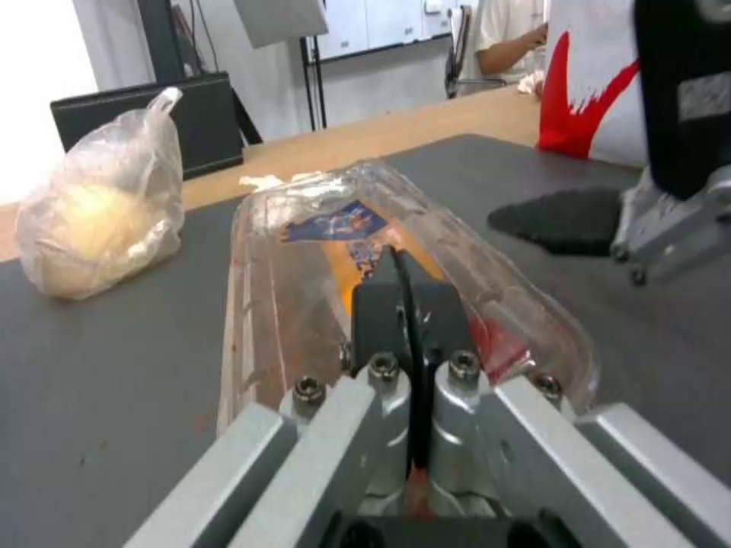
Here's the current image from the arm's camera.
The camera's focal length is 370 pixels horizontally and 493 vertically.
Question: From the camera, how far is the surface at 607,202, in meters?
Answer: It's 0.155 m away.

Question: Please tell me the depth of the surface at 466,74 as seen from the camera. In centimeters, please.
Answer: That's 202.9 cm.

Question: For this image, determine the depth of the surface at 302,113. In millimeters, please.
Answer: Its depth is about 2868 mm.

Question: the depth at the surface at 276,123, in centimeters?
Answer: 282.9 cm, roughly.

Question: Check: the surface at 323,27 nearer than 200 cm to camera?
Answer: yes

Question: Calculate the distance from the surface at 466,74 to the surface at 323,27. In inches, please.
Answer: The distance is about 34.4 in.

